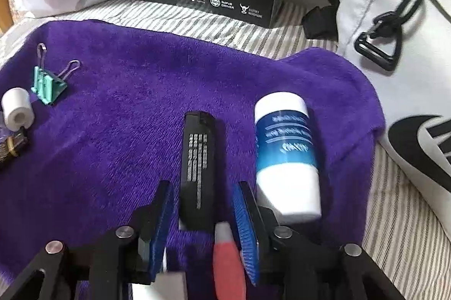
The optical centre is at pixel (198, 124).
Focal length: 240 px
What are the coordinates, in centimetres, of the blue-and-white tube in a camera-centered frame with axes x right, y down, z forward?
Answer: 4.4, 1.6, 11.7
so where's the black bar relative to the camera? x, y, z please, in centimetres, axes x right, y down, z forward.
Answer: -0.3, 1.9, 14.3
